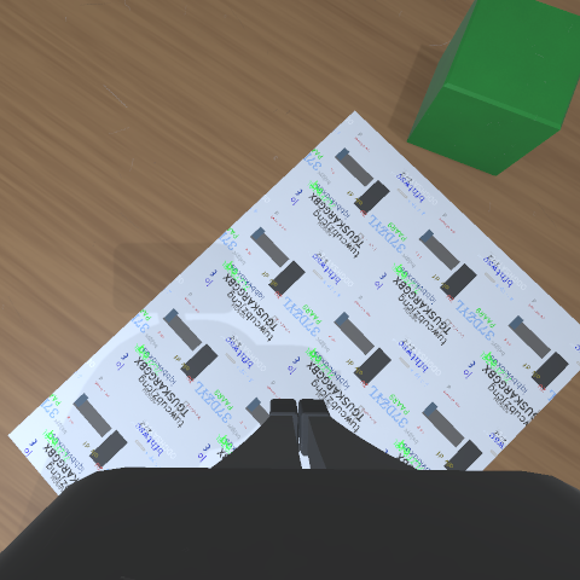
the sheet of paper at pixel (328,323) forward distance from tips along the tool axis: 7.8 cm
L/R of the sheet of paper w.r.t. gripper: Right
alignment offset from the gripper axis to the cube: 10.2 cm right and 15.4 cm up
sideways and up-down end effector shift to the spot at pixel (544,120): 12.1 cm right and 13.4 cm up
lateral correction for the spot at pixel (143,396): Left
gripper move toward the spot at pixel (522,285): 14.3 cm right, 5.4 cm up and 7.9 cm forward
